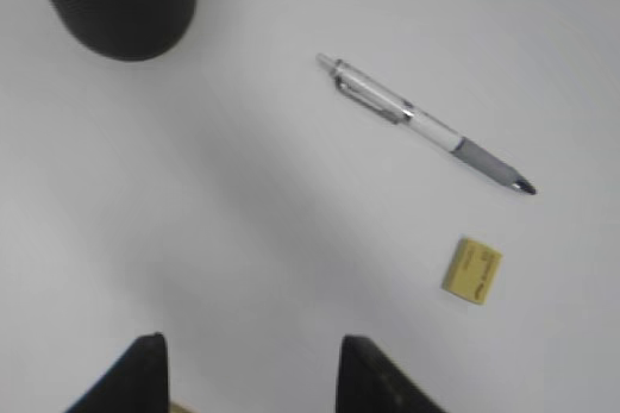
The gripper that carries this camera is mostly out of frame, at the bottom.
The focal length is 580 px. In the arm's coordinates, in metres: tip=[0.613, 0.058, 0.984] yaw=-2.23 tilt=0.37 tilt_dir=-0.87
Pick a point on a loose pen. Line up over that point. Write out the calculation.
Loose pen: at (429, 130)
Spot straight below the gripper: (216, 283)
Offset right in the image ≈ 0.121 m
Offset up in the image ≈ 0.087 m
Image right, in the arm's axes = (cos(yaw), sin(yaw)) = (cos(-2.23), sin(-2.23)) = (-0.612, -0.790)
Image up, in the arm's axes = (-sin(yaw), cos(yaw)) = (0.790, -0.612)
Move = offset right × image right + offset up × image up = 0.121 × (-0.612, -0.790) + 0.087 × (0.790, -0.612) = (-0.005, -0.149) m
Target = tip + move = (0.613, 0.058) + (-0.005, -0.149) = (0.608, -0.091) m
Distance to move = √((-0.005)² + (-0.149)²) = 0.149 m
Lined up already (within 0.02 m)? 0.149 ≥ 0.02, so no
